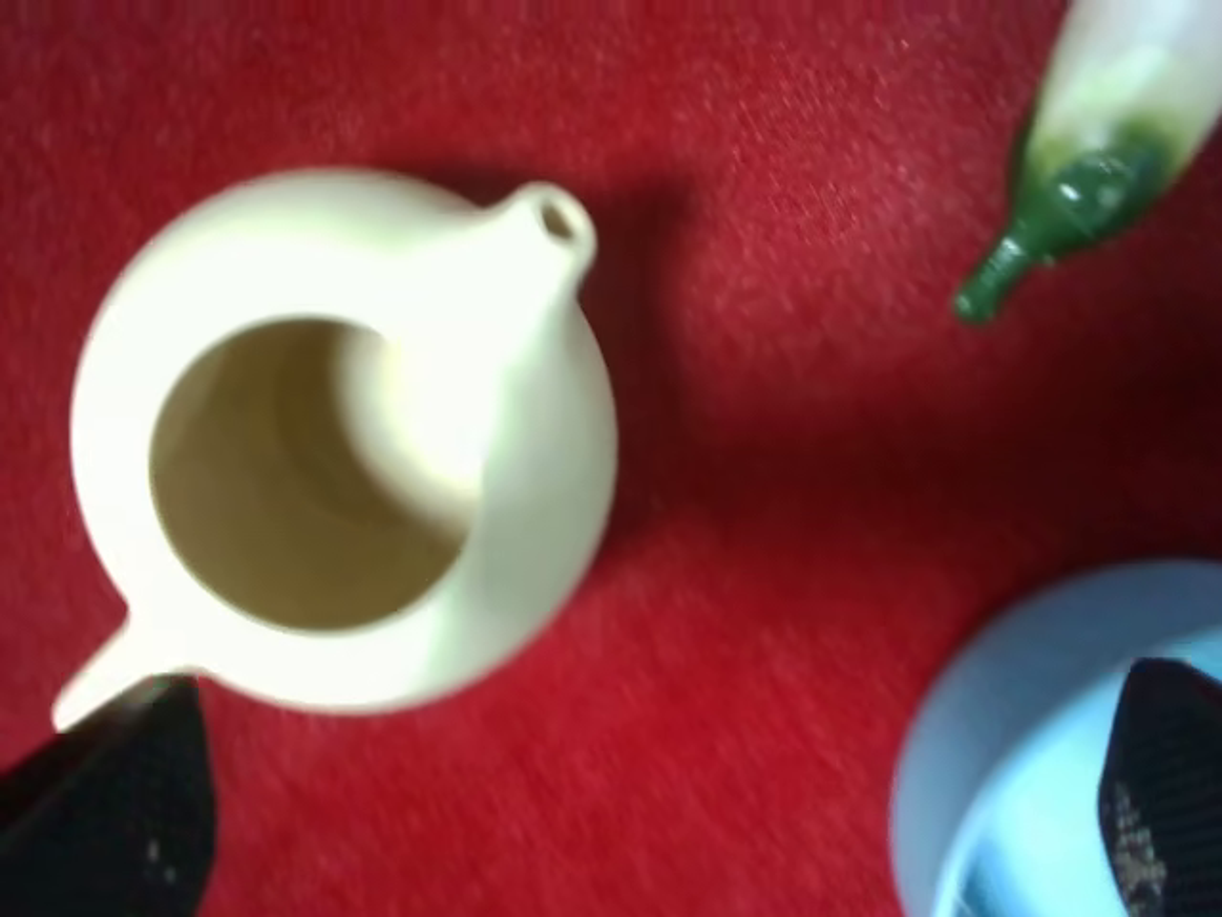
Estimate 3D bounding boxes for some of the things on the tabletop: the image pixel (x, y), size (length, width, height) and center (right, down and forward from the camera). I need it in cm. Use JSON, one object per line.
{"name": "white teapot", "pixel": [342, 440], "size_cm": [8.3, 8.3, 5.9], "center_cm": [-4.2, -0.6, 20.3]}

